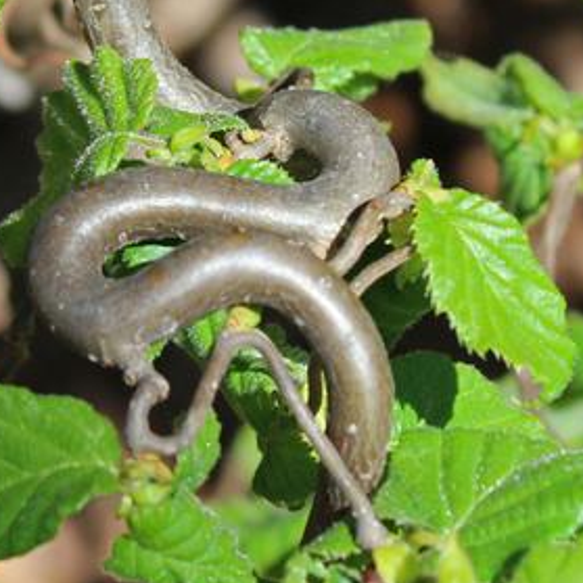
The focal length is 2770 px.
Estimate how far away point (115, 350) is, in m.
0.33
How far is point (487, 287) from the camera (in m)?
0.35
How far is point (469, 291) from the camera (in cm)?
35.0
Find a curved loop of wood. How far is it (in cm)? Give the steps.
Pixel: (230, 268)
Edge pixels: (30, 281), (331, 268)
Size in pixels = √((331 - 30)² + (281 - 268)²) = 301 px
Actual size ≈ 3.6 cm
Depth = focal length · actual size / size in pixels = 2770 · 3.6 / 301 = 33.1 cm
